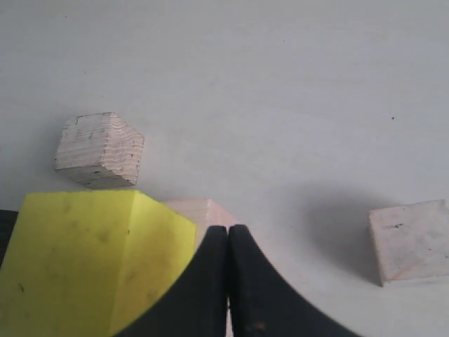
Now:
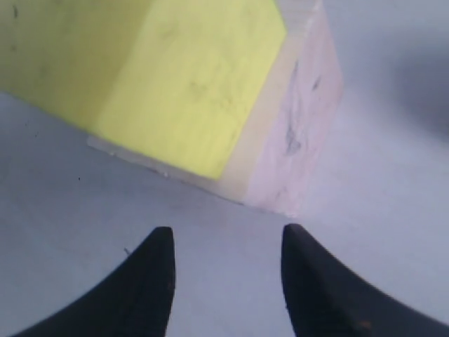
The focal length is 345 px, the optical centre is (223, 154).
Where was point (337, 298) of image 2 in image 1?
on the gripper
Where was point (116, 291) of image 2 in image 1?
on the gripper
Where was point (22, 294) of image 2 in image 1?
out of view
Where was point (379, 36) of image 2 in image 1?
[289, 194]
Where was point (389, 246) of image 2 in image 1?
out of view
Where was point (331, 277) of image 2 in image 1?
on the gripper
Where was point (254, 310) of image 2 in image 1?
out of view
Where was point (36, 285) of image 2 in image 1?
out of view
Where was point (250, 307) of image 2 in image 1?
out of view
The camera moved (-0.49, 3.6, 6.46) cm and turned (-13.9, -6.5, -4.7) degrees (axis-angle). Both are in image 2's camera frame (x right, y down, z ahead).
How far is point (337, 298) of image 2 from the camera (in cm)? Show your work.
In image 1: it moves with the camera, so can't triangulate
Depth by eye ≈ 7.3 cm
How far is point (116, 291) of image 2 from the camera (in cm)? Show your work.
In image 1: it moves with the camera, so can't triangulate
Depth by eye ≈ 7.8 cm
